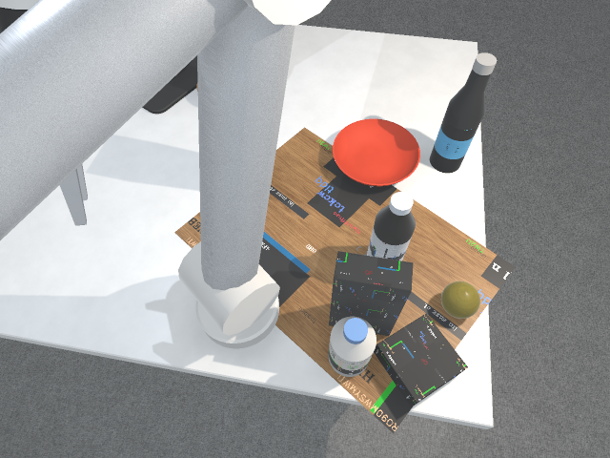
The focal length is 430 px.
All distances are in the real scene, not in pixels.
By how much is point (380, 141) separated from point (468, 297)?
0.365 meters

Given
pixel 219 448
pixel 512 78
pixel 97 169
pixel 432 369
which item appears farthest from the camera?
pixel 512 78

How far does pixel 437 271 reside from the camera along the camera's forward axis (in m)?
0.712

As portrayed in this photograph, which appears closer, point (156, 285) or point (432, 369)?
point (432, 369)

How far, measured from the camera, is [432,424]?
1.285 meters

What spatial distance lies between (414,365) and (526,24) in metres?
2.362

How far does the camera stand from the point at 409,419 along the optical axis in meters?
1.293

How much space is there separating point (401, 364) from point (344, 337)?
0.368 feet

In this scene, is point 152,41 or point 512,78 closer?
point 152,41

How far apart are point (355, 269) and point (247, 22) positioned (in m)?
0.316

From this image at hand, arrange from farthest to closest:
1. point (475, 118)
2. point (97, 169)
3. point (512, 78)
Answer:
point (512, 78)
point (97, 169)
point (475, 118)

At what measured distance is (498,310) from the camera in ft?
4.811

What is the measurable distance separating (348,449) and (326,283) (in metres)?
0.787

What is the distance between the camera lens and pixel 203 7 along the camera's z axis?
245 mm

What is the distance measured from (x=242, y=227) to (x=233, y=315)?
14.5cm

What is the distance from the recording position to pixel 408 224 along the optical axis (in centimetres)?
59.6

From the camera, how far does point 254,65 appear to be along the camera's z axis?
1.028ft

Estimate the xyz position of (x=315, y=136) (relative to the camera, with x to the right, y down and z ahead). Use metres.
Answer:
(0.022, -0.187, 0.871)

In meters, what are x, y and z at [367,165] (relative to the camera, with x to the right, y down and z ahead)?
(0.120, -0.122, 0.825)

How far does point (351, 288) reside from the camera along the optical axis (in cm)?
53.2

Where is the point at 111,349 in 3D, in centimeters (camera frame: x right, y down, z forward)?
(-29.4, 18.3, 65.2)

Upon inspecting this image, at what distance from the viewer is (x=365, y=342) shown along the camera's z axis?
21.50 inches

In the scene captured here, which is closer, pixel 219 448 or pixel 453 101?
pixel 453 101
